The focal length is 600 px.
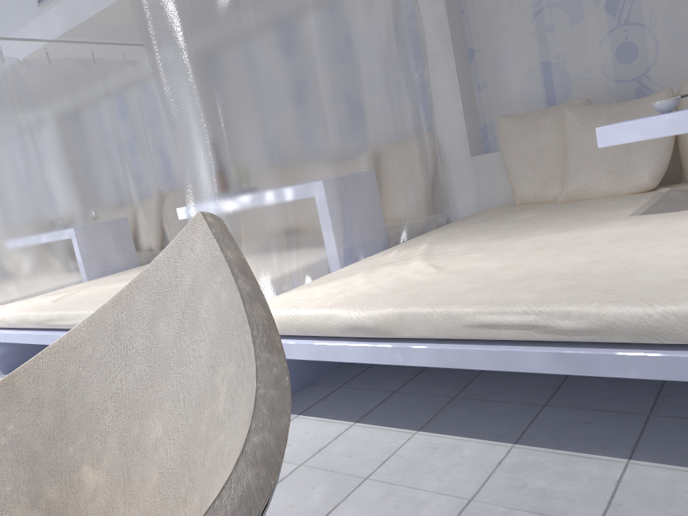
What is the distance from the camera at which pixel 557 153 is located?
3.10m

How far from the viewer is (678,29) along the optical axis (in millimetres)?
2906

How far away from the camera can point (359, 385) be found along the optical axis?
2184 millimetres

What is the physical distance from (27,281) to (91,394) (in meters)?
3.05

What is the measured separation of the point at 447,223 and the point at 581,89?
3.45 ft

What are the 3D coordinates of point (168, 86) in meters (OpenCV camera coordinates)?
(-0.59, -0.58, 2.01)

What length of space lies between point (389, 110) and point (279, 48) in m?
0.80

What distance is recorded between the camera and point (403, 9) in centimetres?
321

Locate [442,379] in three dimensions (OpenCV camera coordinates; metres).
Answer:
(0.34, 0.42, 2.08)

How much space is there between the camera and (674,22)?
115 inches

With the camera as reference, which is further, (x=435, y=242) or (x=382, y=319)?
(x=435, y=242)

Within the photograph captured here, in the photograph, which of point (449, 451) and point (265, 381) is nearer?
point (265, 381)

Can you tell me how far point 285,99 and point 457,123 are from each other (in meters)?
1.43

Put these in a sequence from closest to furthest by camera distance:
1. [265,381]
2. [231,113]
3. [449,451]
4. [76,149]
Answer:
[265,381], [449,451], [231,113], [76,149]

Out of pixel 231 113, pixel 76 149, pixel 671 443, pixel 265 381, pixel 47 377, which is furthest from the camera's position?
pixel 76 149

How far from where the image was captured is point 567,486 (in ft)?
4.35

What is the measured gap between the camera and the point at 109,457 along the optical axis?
100 centimetres

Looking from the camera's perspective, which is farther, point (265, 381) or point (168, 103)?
point (168, 103)

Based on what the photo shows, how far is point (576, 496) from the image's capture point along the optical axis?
1280 millimetres

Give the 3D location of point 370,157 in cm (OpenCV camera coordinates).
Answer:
(13, -47, 281)

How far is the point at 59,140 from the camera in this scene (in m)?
3.89

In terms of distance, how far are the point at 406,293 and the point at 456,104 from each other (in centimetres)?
209

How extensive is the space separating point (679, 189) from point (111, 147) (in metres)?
3.52
